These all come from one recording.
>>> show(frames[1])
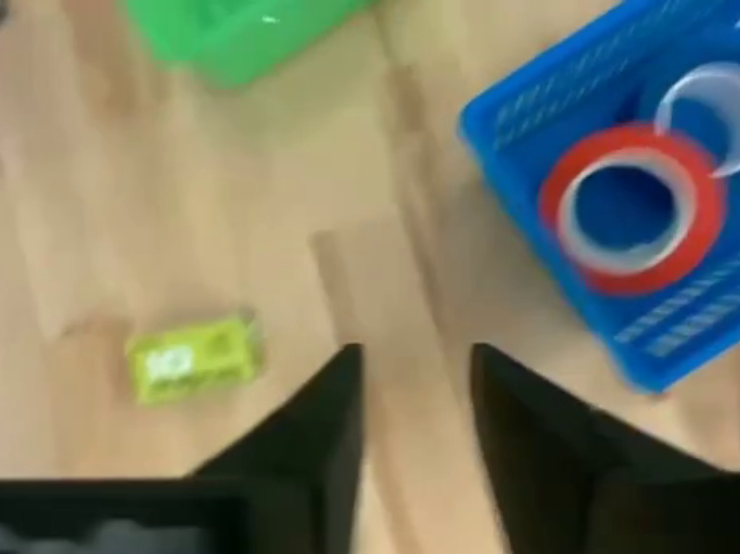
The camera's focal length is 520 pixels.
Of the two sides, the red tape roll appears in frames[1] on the right.
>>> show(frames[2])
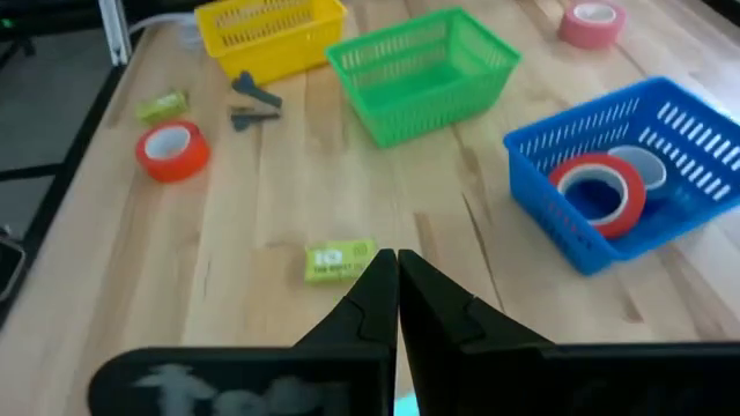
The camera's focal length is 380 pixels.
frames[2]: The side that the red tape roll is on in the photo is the left.
